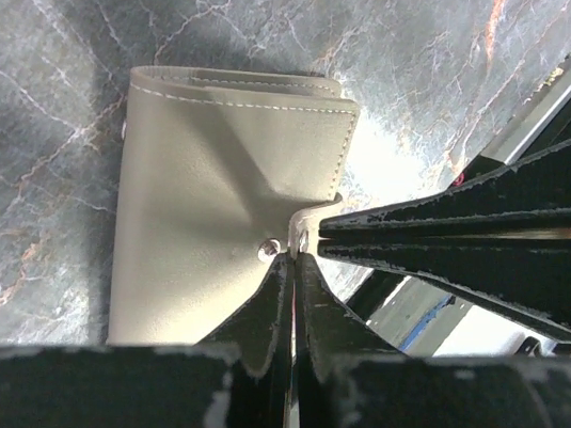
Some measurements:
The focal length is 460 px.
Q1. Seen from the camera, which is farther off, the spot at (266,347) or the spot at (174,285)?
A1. the spot at (174,285)

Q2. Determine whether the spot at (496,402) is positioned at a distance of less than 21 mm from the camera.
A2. no

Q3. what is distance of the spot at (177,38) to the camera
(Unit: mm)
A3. roughly 126 mm

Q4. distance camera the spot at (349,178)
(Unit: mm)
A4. roughly 200 mm

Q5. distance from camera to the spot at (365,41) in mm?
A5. roughly 169 mm

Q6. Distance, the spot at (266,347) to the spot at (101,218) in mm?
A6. roughly 80 mm

